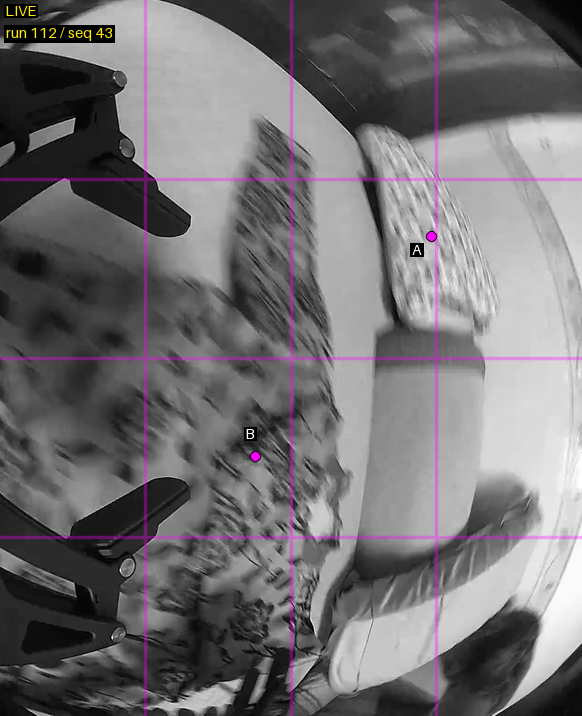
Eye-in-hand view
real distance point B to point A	509 millimeters.
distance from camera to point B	249 millimeters.
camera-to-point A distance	479 millimeters.
